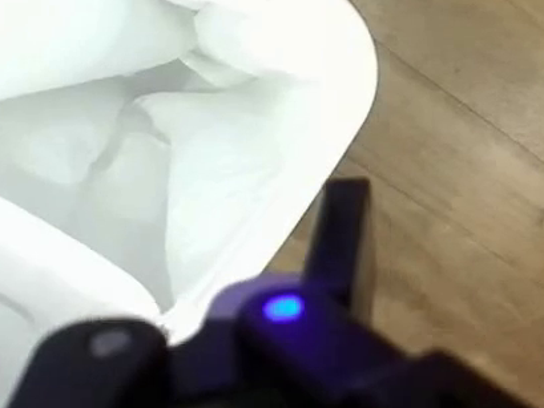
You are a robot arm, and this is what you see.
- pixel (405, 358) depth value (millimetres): 100
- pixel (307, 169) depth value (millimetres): 739
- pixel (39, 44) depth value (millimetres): 949
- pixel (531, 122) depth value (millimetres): 1341
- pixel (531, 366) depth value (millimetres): 1458
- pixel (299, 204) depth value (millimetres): 746
